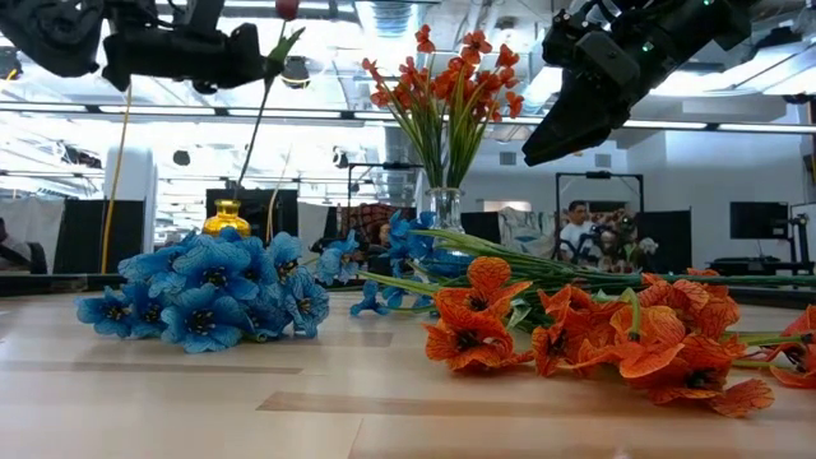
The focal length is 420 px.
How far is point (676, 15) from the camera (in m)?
0.362
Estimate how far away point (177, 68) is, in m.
0.507
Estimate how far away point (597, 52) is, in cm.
32.0
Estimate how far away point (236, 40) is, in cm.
49.1
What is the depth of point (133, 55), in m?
0.470
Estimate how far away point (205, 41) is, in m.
0.524
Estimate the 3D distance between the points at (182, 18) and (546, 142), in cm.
48.6
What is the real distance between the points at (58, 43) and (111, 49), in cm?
5.0
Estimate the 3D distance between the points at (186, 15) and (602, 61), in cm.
49.8
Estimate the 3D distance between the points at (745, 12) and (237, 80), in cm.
58.0
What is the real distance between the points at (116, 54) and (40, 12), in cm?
6.8
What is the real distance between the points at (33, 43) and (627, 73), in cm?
55.8
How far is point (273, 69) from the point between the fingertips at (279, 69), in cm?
1.8
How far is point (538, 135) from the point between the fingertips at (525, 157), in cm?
3.9
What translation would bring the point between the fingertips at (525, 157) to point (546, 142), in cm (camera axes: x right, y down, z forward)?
0.8, -0.8, -3.9
